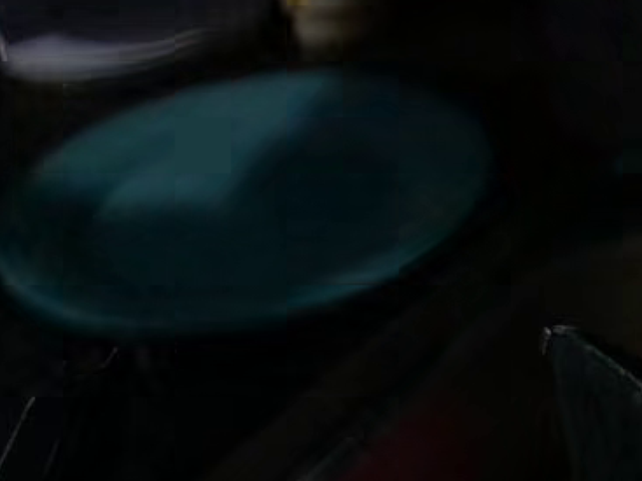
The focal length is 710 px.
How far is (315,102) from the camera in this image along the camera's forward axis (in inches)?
14.43

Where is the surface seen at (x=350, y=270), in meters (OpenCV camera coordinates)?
(0.010, 0.010, 0.253)

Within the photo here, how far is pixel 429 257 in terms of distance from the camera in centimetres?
25.8

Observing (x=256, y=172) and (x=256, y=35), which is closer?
(x=256, y=172)

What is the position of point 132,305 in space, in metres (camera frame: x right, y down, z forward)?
(-0.068, 0.023, 0.250)

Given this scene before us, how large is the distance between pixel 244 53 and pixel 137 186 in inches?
8.49

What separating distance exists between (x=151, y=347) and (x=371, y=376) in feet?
0.261

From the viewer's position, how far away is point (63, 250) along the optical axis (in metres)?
0.286

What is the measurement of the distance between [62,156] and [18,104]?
0.660ft

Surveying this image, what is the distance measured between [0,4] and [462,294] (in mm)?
410

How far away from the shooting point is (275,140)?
1.156 feet

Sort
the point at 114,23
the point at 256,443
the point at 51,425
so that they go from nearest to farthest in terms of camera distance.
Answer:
the point at 51,425 < the point at 256,443 < the point at 114,23

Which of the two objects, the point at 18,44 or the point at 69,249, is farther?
the point at 18,44

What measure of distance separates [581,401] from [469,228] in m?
0.186

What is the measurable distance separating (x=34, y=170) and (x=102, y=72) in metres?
0.188

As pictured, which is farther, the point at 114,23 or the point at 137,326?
the point at 114,23

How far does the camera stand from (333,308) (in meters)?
0.246

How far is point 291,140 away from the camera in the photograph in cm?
35.1

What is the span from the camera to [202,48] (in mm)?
511

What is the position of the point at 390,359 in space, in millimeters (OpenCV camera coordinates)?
(22, 38, 227)

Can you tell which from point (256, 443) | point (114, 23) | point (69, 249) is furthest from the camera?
point (114, 23)

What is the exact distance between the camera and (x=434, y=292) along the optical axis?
0.248 meters

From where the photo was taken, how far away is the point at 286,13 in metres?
0.531
